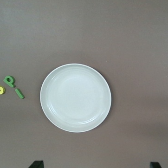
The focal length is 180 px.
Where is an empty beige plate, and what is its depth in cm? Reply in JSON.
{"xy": [75, 97], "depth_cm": 52.4}
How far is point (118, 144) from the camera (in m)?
0.563
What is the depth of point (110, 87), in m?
0.520
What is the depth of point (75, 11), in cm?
47.0
